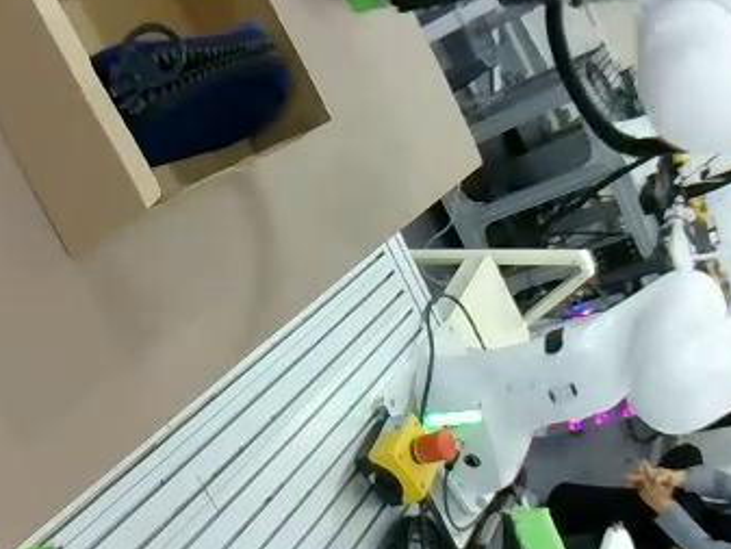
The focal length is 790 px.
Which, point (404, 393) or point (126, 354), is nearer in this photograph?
point (126, 354)

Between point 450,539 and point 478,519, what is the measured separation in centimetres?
10.5

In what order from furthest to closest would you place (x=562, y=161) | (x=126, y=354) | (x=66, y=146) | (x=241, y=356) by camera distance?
(x=562, y=161)
(x=241, y=356)
(x=126, y=354)
(x=66, y=146)

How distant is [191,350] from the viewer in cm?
55.5

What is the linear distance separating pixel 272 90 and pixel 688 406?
1.774 ft

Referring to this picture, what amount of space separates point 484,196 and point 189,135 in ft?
7.78

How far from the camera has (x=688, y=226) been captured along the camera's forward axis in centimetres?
272.3

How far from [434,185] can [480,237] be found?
6.288ft

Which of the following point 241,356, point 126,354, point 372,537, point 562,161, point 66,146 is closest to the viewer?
point 66,146

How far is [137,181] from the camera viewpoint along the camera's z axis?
444 mm

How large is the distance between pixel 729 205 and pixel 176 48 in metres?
2.56

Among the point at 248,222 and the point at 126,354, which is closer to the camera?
the point at 126,354

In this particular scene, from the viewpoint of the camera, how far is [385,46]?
95.0 centimetres

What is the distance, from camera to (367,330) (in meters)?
0.98

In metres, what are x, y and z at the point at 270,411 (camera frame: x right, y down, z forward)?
(-0.098, 0.141, 0.804)

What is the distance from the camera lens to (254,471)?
29.86 inches

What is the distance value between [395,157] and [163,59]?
44.7 cm

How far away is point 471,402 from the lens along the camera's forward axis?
97.0 cm

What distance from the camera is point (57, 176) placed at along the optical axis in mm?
468

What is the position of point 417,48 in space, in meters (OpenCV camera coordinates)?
(0.074, -0.303, 1.033)

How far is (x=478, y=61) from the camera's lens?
2.83 m

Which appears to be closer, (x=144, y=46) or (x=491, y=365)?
(x=144, y=46)

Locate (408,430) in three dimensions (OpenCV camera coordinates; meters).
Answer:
(0.052, 0.179, 0.898)
